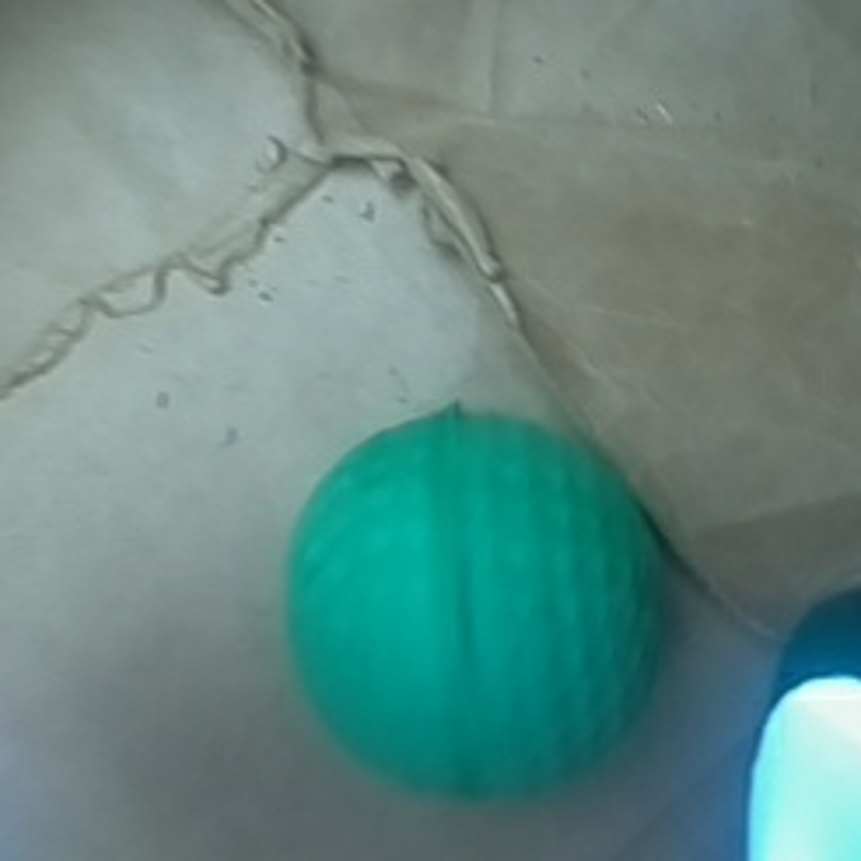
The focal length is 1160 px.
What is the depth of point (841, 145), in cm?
14.4
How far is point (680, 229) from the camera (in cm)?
14.4
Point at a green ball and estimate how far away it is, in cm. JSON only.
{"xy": [474, 607], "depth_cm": 12.4}
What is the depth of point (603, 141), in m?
0.149
